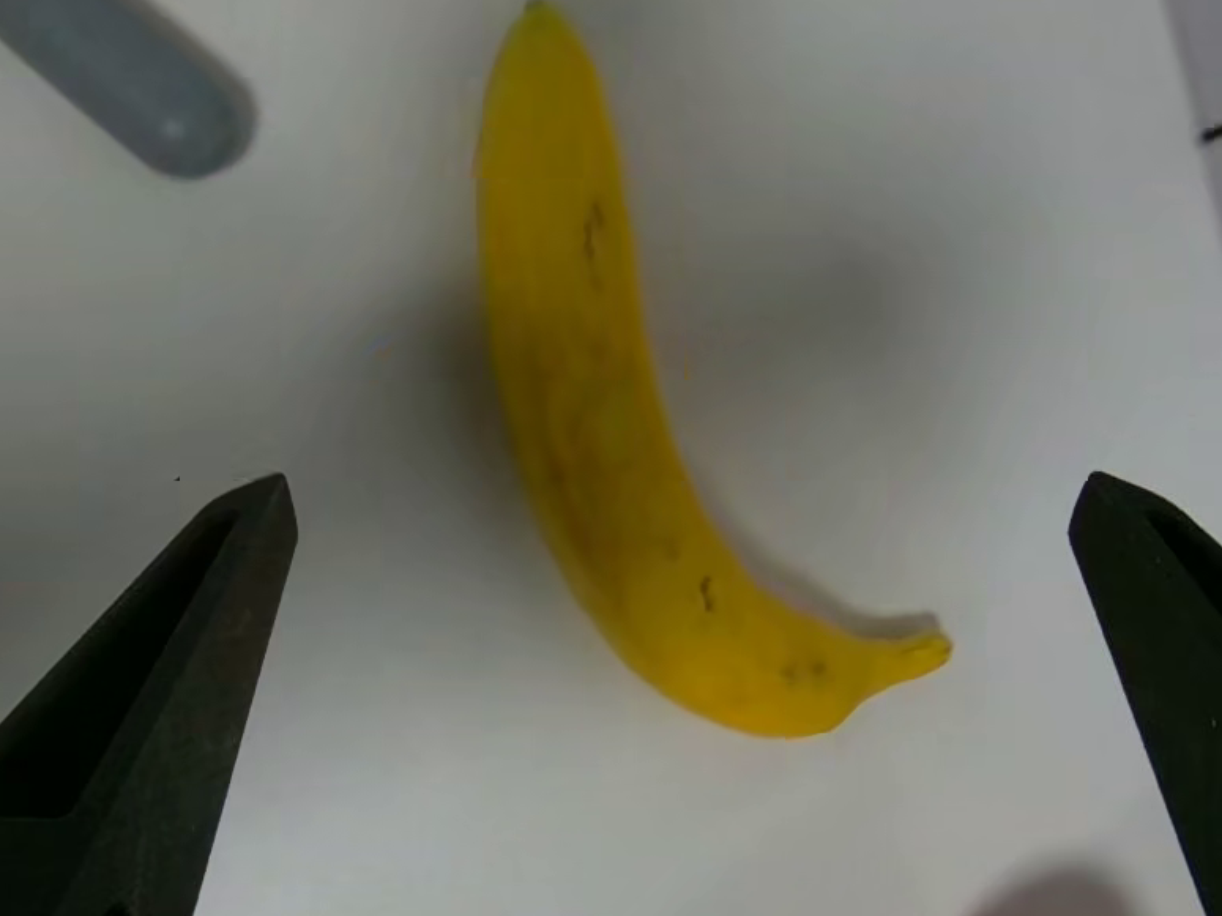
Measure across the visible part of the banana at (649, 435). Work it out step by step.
Physical size ≈ 17.5 cm
Edges: (476, 153), (830, 729)
Size in the image = √((830 − 476)² + (729 − 153)²) = 676 px
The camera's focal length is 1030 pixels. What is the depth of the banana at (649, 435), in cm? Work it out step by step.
Distance = focal length × physical size / size in the image = 1030 × 17.5 / 676 = 26.7 cm
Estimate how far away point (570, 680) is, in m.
0.28
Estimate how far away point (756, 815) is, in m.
0.30
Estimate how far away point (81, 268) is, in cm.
23.3
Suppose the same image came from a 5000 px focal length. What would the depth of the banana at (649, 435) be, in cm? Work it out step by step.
Distance = focal length × physical size / size in the image = 5000 × 17.5 / 676 = 129.4 cm
